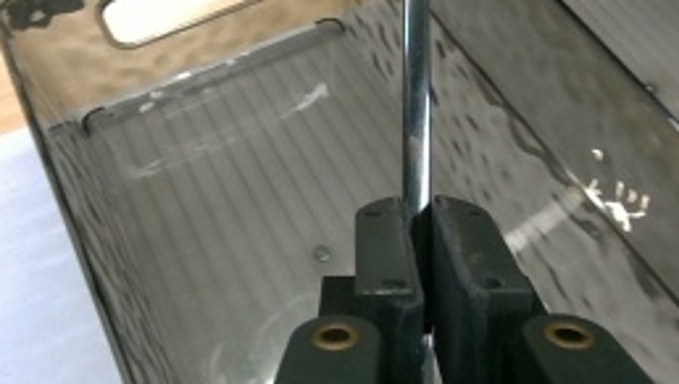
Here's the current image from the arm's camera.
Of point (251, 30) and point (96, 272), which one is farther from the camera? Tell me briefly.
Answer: Point (251, 30), I'd say.
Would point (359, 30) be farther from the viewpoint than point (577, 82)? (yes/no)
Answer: Yes.
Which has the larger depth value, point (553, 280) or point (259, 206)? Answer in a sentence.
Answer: Point (259, 206) is further.
